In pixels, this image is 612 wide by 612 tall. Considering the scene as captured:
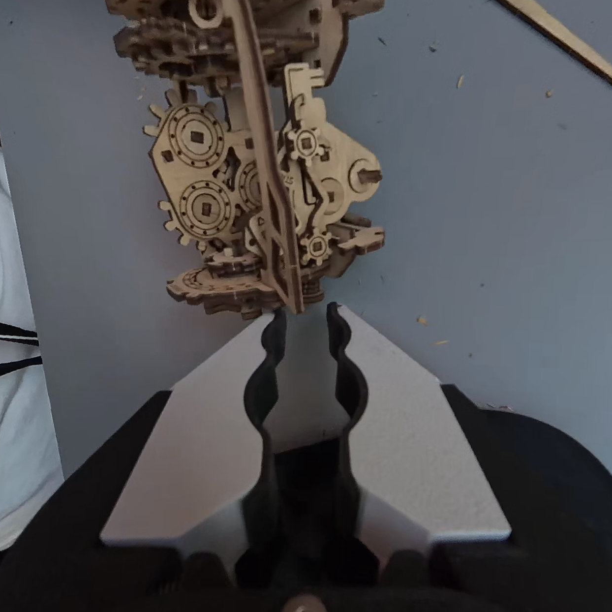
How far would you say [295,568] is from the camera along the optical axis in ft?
0.424

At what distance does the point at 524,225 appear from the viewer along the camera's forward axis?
15.3cm

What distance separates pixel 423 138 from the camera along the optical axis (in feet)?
0.564

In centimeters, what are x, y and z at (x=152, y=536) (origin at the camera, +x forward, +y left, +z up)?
(6.1, 2.5, -3.8)

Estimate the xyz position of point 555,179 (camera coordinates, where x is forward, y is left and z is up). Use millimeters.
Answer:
(154, -95, 46)

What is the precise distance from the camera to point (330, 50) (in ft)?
0.386

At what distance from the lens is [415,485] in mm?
68

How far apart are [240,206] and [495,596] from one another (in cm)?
12.7

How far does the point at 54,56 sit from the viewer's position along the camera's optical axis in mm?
244

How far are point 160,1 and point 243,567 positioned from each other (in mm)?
172

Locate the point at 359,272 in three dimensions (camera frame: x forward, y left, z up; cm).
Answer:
(16.7, -2.3, 1.3)

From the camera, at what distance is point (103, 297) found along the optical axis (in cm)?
20.0

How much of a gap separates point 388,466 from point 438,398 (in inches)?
0.97

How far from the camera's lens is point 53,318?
0.673 ft

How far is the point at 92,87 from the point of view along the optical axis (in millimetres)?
231
